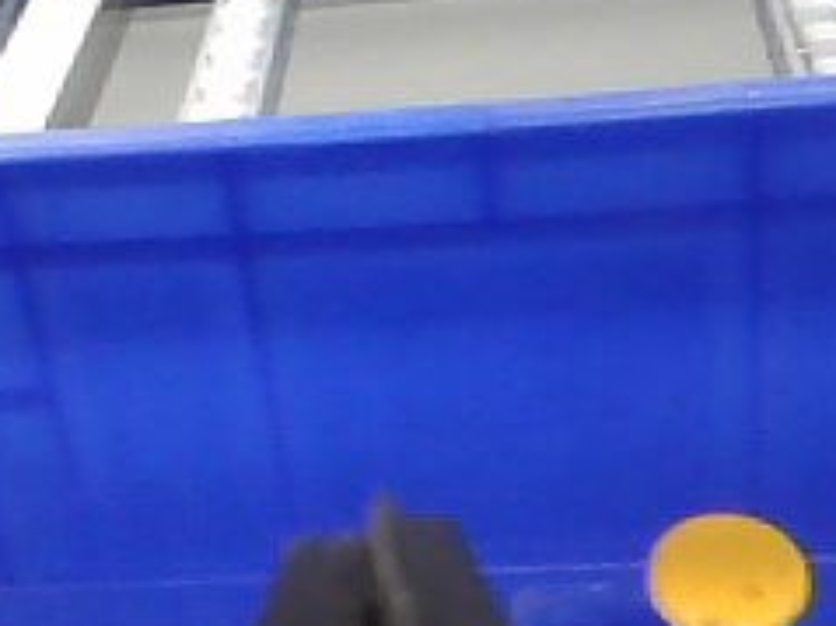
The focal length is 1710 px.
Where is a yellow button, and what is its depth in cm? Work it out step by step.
Position in the image: (725, 575)
Opposite edges: (648, 580), (809, 580)
Size in pixels = 809 - 648 = 161 px
Actual size: about 3.8 cm
Distance = focal length * actual size / size in pixels = 1710 * 3.8 / 161 = 40.4 cm
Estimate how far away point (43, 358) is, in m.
0.49
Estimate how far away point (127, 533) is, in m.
0.52
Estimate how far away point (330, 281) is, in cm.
47.2
